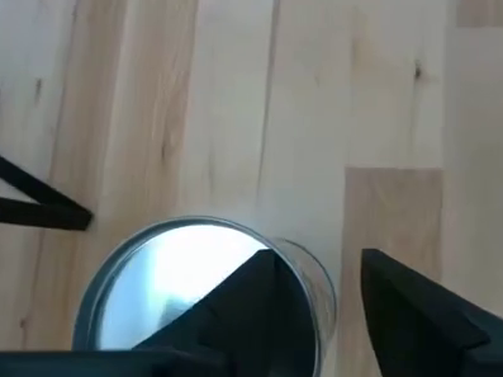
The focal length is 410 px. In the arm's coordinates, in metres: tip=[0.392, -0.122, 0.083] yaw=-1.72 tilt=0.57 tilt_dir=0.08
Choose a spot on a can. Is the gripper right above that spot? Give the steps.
Can: pixel (221, 243)
Going straight down, the gripper lands at: (326, 274)
Gap right in the picture: about -0.026 m
Gap up in the picture: about 0.007 m
Picture right, in the arm's axes = (cos(yaw), sin(yaw)) = (cos(-1.72), sin(-1.72)) = (-0.149, -0.989)
Picture up, in the arm's axes = (-sin(yaw), cos(yaw)) = (0.989, -0.149)
Move = gap right * picture right + gap up * picture up = -0.026 * (-0.149, -0.989) + 0.007 * (0.989, -0.149) = (0.011, 0.025) m
Goal = tip + move = (0.392, -0.122) + (0.011, 0.025) = (0.403, -0.097) m
Length of the move = sqrt(0.011^2 + 0.025^2) = 0.027 m
Lined up (within 0.02 m)? 0.027 >= 0.02, so no
